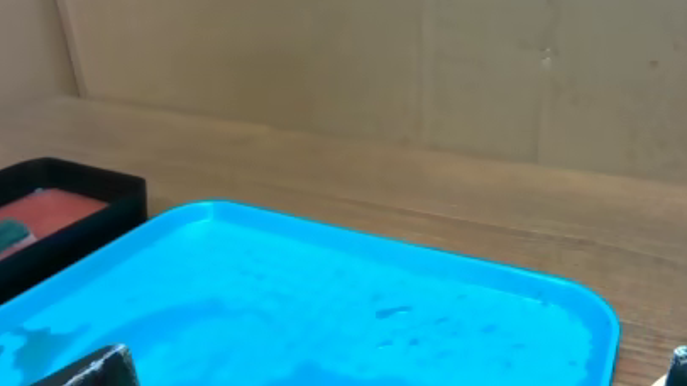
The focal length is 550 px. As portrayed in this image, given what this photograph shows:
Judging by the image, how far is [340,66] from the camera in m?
0.72

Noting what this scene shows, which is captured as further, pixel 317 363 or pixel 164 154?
pixel 164 154

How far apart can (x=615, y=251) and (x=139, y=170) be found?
0.55 meters

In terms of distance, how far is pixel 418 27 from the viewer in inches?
25.28

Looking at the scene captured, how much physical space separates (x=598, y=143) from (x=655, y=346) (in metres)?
0.29

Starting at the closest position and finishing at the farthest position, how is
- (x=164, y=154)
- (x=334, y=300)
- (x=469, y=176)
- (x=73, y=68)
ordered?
1. (x=334, y=300)
2. (x=469, y=176)
3. (x=164, y=154)
4. (x=73, y=68)

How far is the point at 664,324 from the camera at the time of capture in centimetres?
36.5

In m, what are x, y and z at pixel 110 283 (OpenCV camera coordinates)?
(-0.189, 0.074, 0.472)

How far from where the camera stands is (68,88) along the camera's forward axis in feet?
3.49

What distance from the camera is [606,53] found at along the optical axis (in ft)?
1.78

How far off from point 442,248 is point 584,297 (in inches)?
5.33

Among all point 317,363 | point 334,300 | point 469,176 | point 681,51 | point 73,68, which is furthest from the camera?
point 73,68

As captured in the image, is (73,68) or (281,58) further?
(73,68)

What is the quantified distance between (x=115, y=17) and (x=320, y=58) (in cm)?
40.0

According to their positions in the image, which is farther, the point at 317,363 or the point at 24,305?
the point at 24,305

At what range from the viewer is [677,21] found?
49.5 centimetres

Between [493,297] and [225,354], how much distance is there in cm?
19.4

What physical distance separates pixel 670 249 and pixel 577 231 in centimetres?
7.8

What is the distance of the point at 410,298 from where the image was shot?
0.41 metres

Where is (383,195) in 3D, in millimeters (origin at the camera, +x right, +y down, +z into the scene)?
(44, 2, 585)

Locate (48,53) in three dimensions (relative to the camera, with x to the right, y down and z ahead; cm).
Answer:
(-53.6, -25.7, 104.7)

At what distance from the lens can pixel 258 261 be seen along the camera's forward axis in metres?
0.48

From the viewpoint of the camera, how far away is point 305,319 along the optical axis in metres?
0.41
